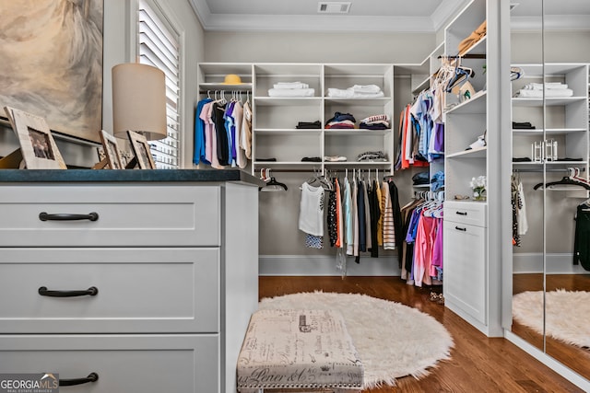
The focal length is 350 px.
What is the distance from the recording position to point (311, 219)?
150 inches

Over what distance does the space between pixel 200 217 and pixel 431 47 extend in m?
4.15

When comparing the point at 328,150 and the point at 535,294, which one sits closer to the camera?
the point at 535,294

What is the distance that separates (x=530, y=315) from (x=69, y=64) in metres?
2.72

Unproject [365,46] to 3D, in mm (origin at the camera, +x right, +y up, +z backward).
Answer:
(821, 1749, -4125)

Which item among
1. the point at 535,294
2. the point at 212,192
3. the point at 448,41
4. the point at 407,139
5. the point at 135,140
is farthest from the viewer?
the point at 407,139

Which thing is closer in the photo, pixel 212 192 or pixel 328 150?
pixel 212 192

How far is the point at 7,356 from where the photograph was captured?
82 centimetres

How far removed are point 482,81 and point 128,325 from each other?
2.89m

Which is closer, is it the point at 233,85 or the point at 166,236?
the point at 166,236

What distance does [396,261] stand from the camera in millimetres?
4082

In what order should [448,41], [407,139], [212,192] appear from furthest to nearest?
1. [407,139]
2. [448,41]
3. [212,192]

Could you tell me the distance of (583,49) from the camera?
166 centimetres

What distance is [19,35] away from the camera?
49.2 inches

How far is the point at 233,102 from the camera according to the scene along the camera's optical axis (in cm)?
376

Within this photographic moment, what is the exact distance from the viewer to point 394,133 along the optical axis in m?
3.98

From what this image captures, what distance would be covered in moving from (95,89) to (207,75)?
2.49 meters

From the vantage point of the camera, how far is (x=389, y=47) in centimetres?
412

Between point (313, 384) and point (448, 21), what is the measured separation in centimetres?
400

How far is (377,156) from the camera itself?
3910 mm

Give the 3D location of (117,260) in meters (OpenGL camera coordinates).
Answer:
(-0.42, -0.15, -0.85)

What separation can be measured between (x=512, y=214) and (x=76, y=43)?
2.57 metres

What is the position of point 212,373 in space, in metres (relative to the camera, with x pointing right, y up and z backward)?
(-0.20, -0.42, -0.84)
